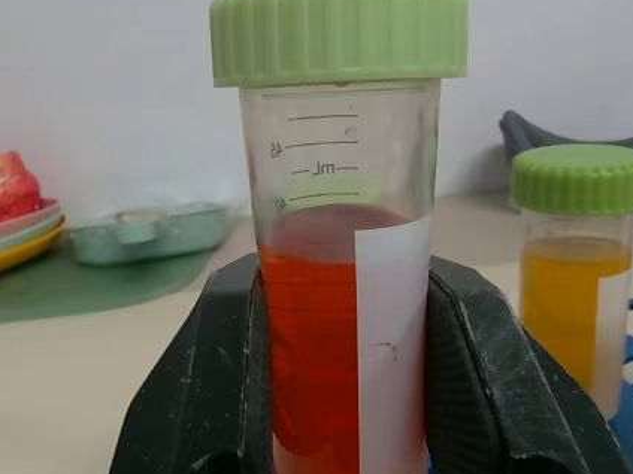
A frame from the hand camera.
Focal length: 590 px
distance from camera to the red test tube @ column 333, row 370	0.078 meters
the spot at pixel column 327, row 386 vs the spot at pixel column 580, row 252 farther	the spot at pixel column 580, row 252
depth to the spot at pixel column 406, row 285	0.078 meters
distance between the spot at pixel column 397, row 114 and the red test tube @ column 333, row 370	0.034 meters
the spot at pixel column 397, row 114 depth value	0.074 meters
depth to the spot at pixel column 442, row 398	0.077 meters
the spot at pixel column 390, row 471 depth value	0.084 meters
